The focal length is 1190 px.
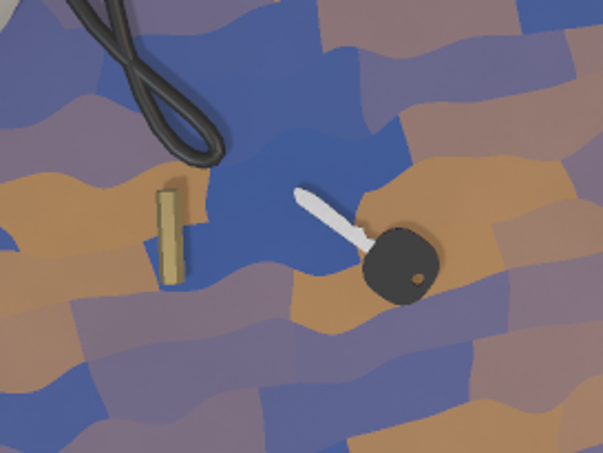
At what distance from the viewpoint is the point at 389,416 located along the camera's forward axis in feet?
1.310

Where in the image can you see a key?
(383,255)

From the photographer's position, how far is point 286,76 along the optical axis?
1.274 ft

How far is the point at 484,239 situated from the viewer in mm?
391

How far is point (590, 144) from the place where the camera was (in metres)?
0.386

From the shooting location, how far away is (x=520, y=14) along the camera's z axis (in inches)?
15.04

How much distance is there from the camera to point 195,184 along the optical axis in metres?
0.394

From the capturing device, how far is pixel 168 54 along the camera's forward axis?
389 millimetres

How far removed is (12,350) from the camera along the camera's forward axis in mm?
403

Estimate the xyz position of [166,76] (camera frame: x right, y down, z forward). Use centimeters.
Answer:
(-4.3, -4.8, 39.0)
